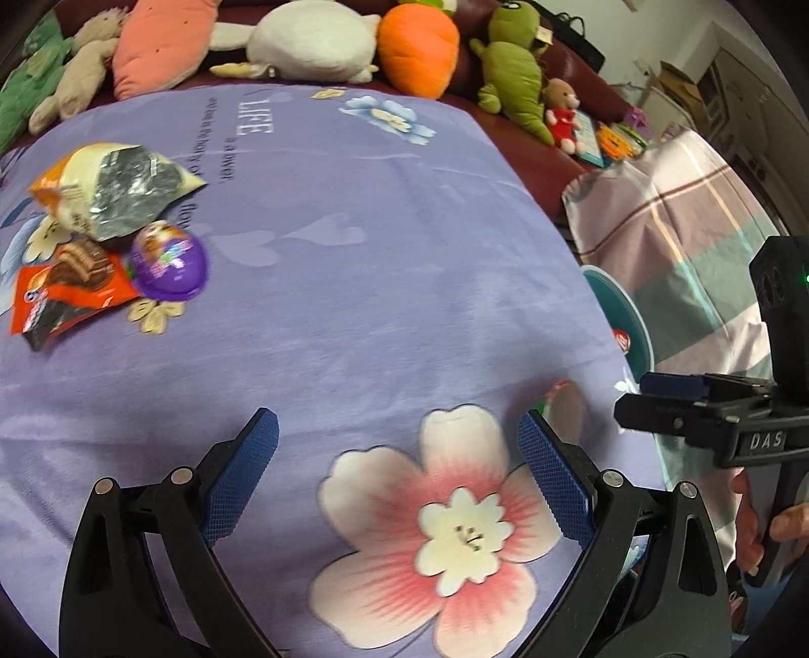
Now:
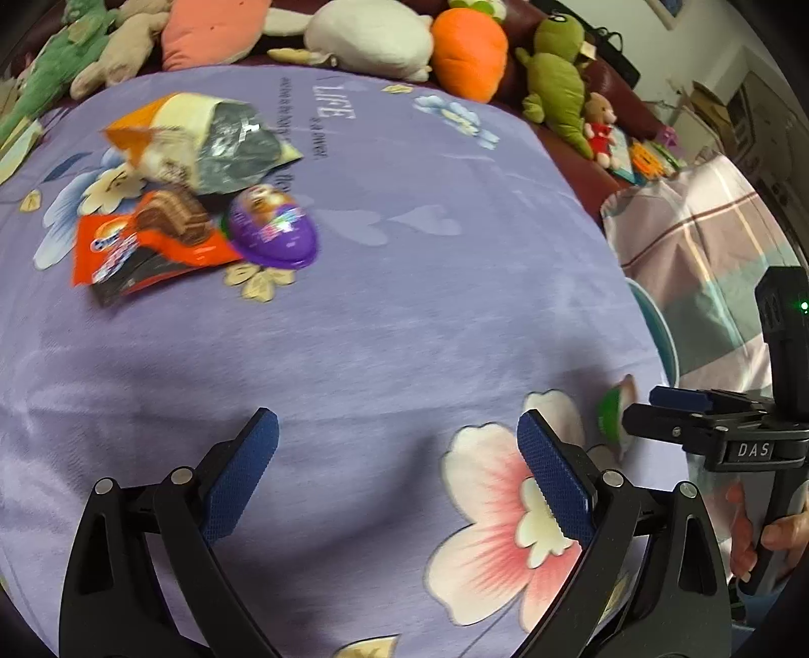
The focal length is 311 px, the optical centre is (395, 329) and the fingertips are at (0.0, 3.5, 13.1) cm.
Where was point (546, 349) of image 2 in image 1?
[459, 358]
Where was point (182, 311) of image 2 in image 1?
[96, 348]
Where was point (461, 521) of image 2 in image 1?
[344, 548]
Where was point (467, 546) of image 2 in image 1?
[352, 573]
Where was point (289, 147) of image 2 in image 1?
[191, 176]
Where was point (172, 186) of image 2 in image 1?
[80, 236]
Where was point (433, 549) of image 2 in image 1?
[314, 573]
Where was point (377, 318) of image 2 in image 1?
[257, 341]
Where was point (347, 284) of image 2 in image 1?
[231, 310]
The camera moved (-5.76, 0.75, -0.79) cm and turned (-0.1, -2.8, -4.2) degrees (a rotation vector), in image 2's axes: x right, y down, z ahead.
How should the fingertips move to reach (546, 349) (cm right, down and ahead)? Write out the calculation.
Match in image 1: (459, 358)
Lens distortion: too large to triangulate
Estimated depth ≈ 20.2 cm
Right of the camera ≈ 10.7 cm
Down from the camera ≈ 1.4 cm
From the fingertips = (right, down, depth) − fingertips = (10.7, 1.4, 20.2) − (0.0, 3.5, 13.1) = (10.7, -2.1, 7.1) cm
Would closing now pinch that exact spot? no
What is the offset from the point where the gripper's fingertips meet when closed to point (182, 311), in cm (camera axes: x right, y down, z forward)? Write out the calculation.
Match in image 1: (96, 348)
Lens distortion: too large to triangulate
Estimated depth ≈ 13.2 cm
Right of the camera ≈ -10.9 cm
Down from the camera ≈ -0.9 cm
From the fingertips = (right, down, depth) − fingertips = (-10.9, -0.9, 13.2) − (0.0, 3.5, 13.1) = (-10.9, -4.4, 0.1) cm
Would closing now pinch that exact spot? no
